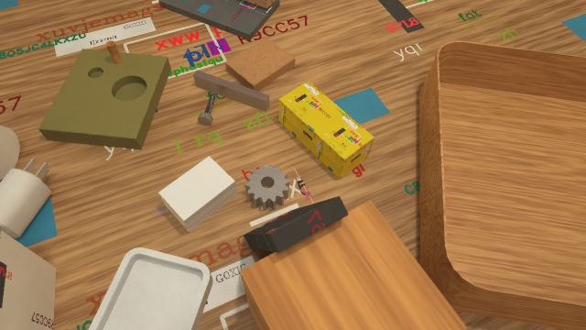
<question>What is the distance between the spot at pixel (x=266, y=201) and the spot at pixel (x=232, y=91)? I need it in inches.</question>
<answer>5.3 inches.</answer>
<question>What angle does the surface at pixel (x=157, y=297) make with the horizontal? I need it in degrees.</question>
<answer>0°.</answer>
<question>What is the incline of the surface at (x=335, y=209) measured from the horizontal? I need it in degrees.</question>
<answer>25°.</answer>
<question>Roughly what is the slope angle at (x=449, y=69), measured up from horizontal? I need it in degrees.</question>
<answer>90°.</answer>
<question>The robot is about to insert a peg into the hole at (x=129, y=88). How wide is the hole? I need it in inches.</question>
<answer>1.4 inches.</answer>
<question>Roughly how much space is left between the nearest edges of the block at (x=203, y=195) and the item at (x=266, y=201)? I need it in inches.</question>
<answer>0.3 inches.</answer>
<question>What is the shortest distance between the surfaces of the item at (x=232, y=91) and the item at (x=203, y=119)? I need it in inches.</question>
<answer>0.3 inches.</answer>
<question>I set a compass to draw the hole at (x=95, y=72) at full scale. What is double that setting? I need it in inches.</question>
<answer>0.6 inches.</answer>
